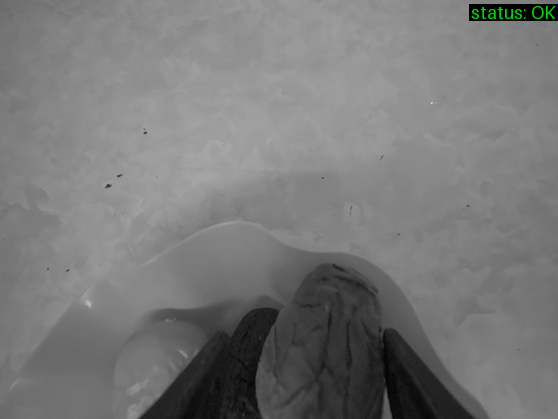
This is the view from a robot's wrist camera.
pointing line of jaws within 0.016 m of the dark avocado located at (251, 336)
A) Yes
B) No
B)
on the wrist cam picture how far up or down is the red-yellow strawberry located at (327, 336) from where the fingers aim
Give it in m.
up 0.013 m
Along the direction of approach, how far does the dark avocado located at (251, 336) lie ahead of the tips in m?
0.021 m
